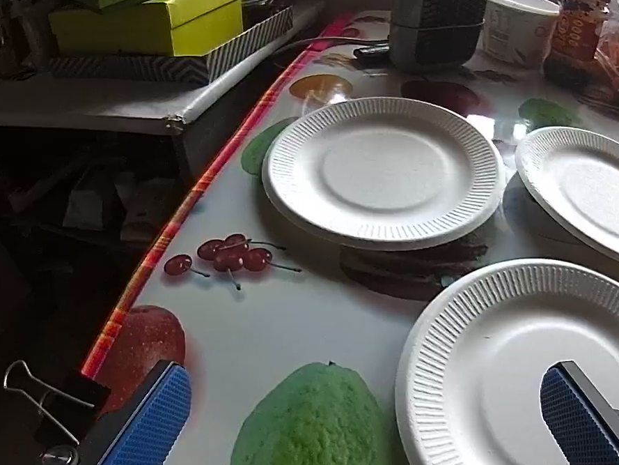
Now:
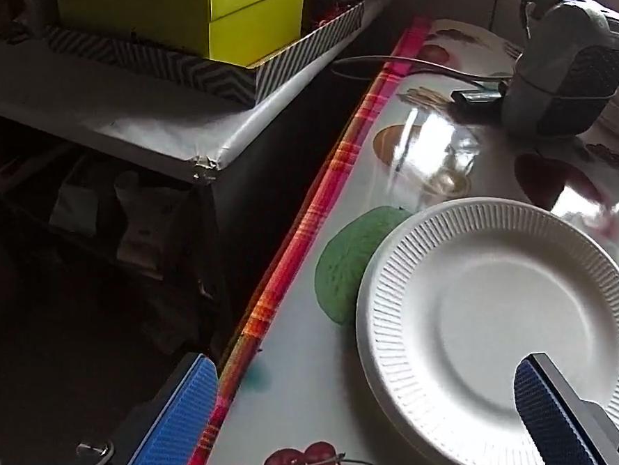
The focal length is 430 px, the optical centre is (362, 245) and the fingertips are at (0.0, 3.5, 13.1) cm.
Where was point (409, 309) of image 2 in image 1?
[300, 160]
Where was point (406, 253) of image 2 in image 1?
[300, 132]
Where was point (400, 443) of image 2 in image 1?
[290, 227]
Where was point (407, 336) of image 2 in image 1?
[298, 173]
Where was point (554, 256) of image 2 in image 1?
[418, 124]
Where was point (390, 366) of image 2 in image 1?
[284, 187]
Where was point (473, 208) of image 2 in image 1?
[351, 104]
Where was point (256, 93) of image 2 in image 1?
[209, 73]
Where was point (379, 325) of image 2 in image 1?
[277, 167]
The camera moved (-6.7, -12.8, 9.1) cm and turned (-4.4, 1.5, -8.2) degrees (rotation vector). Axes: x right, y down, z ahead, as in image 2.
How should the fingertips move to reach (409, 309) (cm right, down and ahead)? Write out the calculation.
Same point in image 1: (300, 160)
Lens distortion: small
Corrected for the turn = (300, 160) rotated by (4.4, -1.5, 8.2) degrees = (303, 116)
Disparity in y = 116 − 309 = -193 px
Pixels from centre = 116 − 245 = -129 px
Depth = (focal length × move down − pixels from centre × move ahead) / disparity = (430 × (-12.8) − (-129) × 9.1) / (-193) = (-5504 − (-1173.9)) / (-193) = -4330.1 / (-193) = 22.4 cm
Right of the camera = (x − centre x) × depth / focal length = (409 − 362) × 22.4 / 430 = 2.4 cm
Down from the camera = (y − centre y) × depth / focal length = (309 − 245) × 22.4 / 430 = 3.3 cm
From the fingertips = (right, down, depth) − fingertips = (2.4, 3.3, 22.4) − (0.0, 3.5, 13.1) = (2.4, -0.2, 9.3) cm
Would the fingertips close on that exact spot? no
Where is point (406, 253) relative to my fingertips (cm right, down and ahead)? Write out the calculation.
Same point in image 1: (300, 132)
Lens distortion: small
Corrected for the turn = (300, 132) rotated by (4.4, -1.5, 8.2) degrees = (306, 87)
Disparity in y = 87 − 253 = -166 px
Pixels from centre = 87 − 245 = -158 px
Depth = (focal length × move down − pixels from centre × move ahead) / disparity = (430 × (-12.8) − (-158) × 9.1) / (-166) = (-5504 − (-1437.8)) / (-166) = -4066.2 / (-166) = 24.5 cm
Right of the camera = (x − centre x) × depth / focal length = (406 − 362) × 24.5 / 430 = 2.5 cm
Down from the camera = (y − centre y) × depth / focal length = (253 − 245) × 24.5 / 430 = 0.5 cm
From the fingertips = (right, down, depth) − fingertips = (2.5, 0.5, 24.5) − (0.0, 3.5, 13.1) = (2.5, -3.0, 11.4) cm
Would the fingertips close on that exact spot? no
